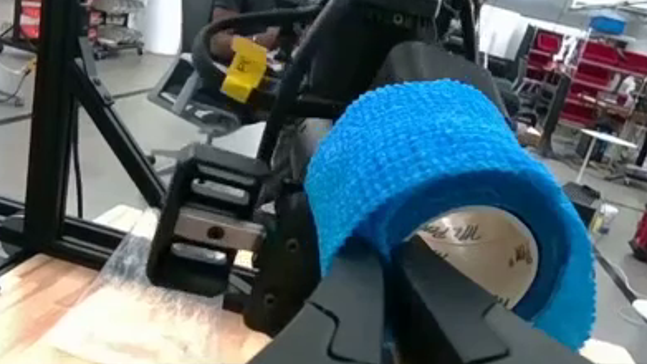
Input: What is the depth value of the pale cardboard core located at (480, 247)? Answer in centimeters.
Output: Around 11.3 centimeters.
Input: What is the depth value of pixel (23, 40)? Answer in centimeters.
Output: Around 358.1 centimeters.
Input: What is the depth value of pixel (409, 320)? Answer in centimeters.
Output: Around 8.3 centimeters.
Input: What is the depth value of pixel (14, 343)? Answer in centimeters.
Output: Around 49.6 centimeters.
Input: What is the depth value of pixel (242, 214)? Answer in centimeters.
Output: Around 20.7 centimeters.
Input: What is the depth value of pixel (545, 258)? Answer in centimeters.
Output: Around 11.1 centimeters.
